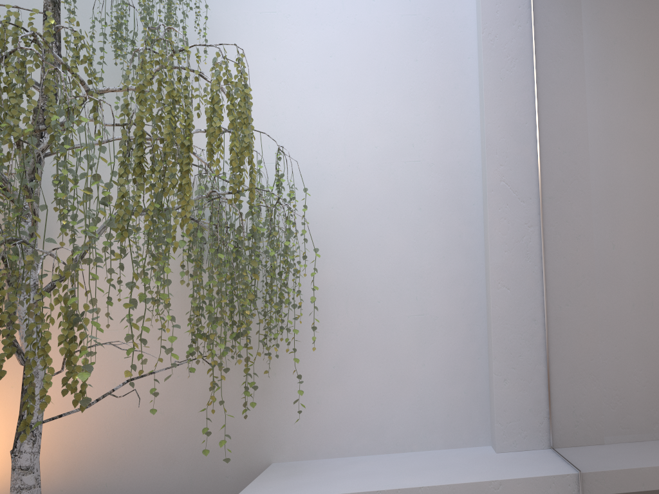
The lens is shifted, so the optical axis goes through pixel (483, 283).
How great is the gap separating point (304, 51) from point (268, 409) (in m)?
1.99

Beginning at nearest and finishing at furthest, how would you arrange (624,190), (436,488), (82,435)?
(624,190)
(436,488)
(82,435)

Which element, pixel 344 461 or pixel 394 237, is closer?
pixel 344 461

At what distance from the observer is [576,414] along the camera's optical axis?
7.77 feet

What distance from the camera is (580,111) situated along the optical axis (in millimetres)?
2217

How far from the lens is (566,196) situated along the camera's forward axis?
8.04ft

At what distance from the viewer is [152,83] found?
5.80 ft

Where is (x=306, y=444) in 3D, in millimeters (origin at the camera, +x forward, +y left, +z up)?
(2876, 915, -857)

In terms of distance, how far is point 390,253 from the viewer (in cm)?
302

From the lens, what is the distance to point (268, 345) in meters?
2.90

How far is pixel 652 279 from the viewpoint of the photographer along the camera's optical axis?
1583 millimetres

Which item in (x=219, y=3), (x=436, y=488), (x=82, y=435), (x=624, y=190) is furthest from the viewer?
(x=219, y=3)

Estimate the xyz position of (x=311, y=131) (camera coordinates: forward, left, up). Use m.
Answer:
(3.03, 0.97, 0.85)

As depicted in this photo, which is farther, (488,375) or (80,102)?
(488,375)

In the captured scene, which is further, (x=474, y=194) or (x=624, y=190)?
(x=474, y=194)

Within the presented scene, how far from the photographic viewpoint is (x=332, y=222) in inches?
118

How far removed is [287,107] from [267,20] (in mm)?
519

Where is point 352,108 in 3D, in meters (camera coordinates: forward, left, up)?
(3.07, 0.75, 0.99)

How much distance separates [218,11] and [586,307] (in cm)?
265

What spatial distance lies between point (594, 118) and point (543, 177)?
32.6 inches

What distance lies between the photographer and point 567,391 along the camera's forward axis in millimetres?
2500

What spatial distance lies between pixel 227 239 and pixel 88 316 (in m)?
1.26

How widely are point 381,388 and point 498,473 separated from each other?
2.84 ft
